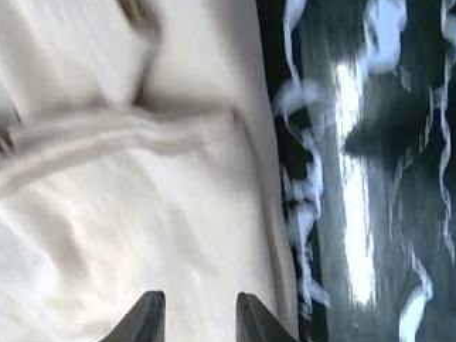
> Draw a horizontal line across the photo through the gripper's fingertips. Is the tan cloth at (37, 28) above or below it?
In the photo, the tan cloth at (37, 28) is above the gripper's fingertips.
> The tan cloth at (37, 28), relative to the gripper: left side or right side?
Left, I think.
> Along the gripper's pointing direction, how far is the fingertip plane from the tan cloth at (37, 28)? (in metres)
0.115 m along the approach axis.
